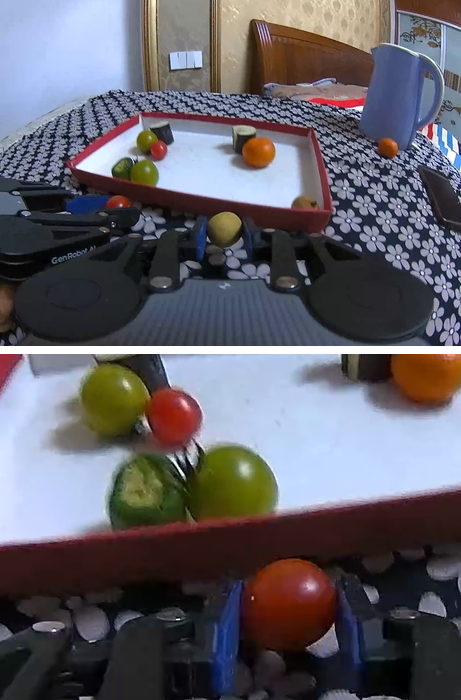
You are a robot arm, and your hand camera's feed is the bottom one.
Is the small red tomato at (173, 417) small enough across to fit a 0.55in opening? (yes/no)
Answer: No.
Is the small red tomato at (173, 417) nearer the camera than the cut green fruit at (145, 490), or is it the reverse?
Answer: The cut green fruit.
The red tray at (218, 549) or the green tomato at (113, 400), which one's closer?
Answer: The red tray.
